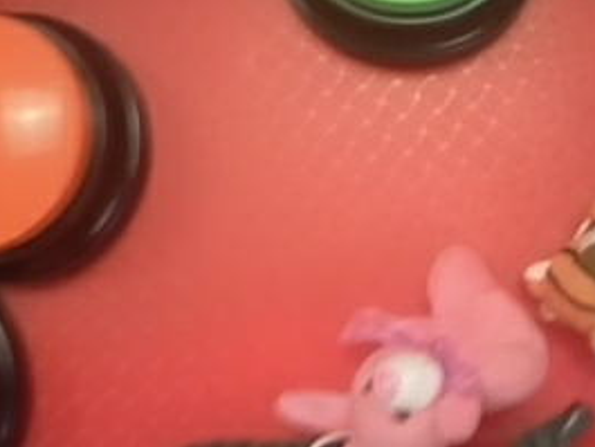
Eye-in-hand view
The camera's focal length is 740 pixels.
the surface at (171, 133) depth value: 254 millimetres
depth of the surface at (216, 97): 252 millimetres
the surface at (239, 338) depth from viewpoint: 244 millimetres
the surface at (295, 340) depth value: 241 millimetres
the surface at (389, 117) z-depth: 241 millimetres
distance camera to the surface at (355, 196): 241 millimetres
